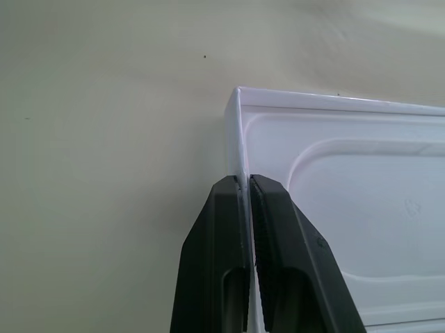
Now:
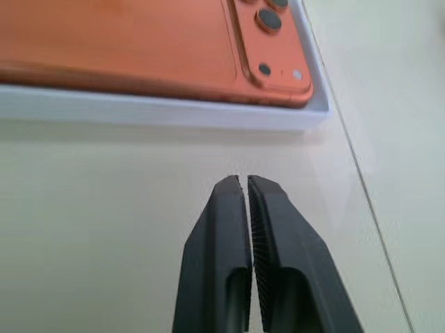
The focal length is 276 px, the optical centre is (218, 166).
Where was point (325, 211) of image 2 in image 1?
out of view
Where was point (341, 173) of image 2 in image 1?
out of view
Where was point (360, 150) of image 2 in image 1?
out of view
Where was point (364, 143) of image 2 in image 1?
out of view
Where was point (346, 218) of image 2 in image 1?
out of view
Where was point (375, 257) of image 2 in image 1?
out of view
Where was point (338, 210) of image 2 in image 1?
out of view
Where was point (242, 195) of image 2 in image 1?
on the gripper
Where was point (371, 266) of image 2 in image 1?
out of view
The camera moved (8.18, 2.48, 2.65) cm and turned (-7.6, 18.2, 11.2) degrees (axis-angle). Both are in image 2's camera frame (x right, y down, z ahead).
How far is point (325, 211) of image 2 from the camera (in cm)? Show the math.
Match in image 1: out of view, so can't triangulate
Estimated depth ≈ 15.4 cm
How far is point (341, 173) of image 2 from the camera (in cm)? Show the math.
Match in image 1: out of view, so can't triangulate
Estimated depth ≈ 17.1 cm
